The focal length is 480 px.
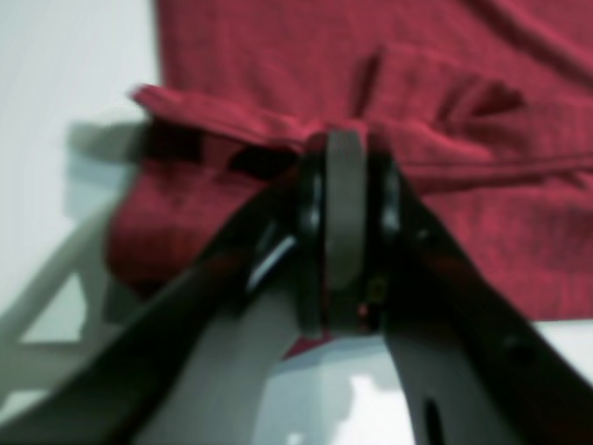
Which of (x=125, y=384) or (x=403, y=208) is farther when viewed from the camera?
(x=403, y=208)

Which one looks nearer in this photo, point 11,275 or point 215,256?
point 215,256

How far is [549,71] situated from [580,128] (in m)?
0.03

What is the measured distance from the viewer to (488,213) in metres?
0.15

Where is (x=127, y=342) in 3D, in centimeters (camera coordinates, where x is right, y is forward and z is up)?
(-2.2, 6.6, -1.6)

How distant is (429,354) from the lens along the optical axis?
7.8cm

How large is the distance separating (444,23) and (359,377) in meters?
0.14

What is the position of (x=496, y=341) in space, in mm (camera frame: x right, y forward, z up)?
(28, 63, -16)

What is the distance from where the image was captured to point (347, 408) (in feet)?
0.47

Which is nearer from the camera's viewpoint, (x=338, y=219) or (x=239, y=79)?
(x=338, y=219)

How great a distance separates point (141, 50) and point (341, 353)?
0.12 metres

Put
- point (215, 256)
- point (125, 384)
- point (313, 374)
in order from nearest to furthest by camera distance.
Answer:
point (125, 384) < point (215, 256) < point (313, 374)

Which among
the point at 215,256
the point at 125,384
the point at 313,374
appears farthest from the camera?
the point at 313,374

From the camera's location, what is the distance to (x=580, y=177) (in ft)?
0.52

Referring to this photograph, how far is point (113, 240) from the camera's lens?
0.482 ft

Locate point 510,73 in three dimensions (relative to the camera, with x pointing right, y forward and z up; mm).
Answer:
(84, 176, 58)

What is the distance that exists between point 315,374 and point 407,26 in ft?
0.44

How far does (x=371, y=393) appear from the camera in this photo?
0.14 metres

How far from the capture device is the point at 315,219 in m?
0.09

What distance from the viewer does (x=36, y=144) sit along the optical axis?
16.3cm

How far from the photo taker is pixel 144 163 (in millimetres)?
159

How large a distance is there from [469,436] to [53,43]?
0.18 metres

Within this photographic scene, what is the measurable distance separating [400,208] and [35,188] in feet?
0.40
